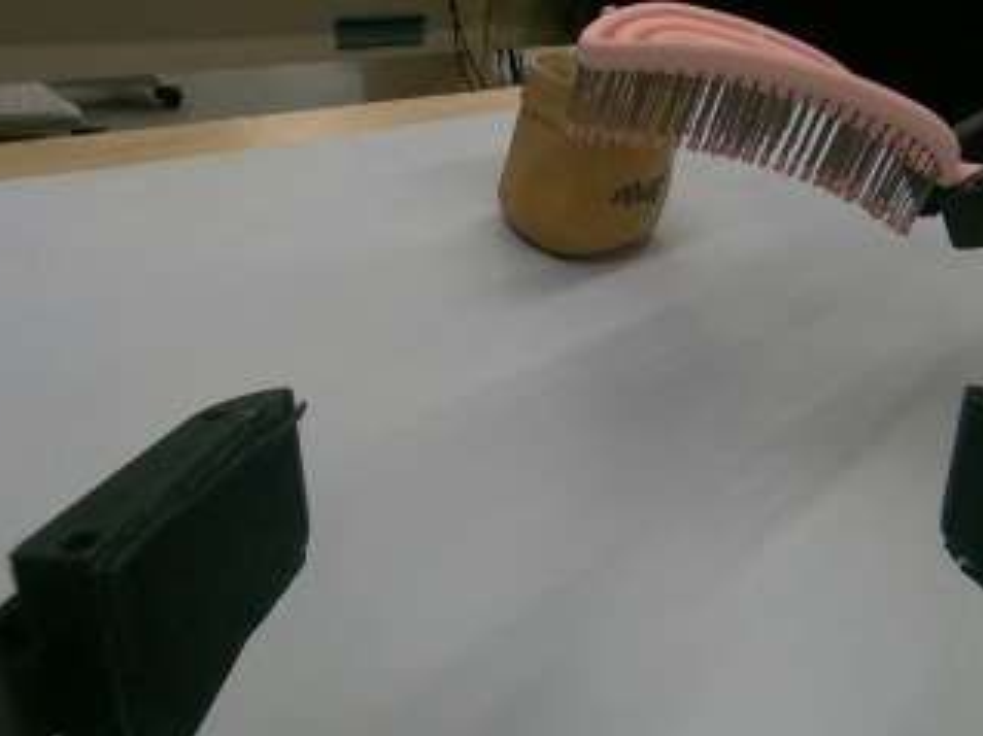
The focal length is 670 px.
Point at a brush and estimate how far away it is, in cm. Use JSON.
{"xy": [700, 81], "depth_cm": 17.7}
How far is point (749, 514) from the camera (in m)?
0.21
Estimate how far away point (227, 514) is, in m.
0.07
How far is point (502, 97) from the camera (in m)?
0.55
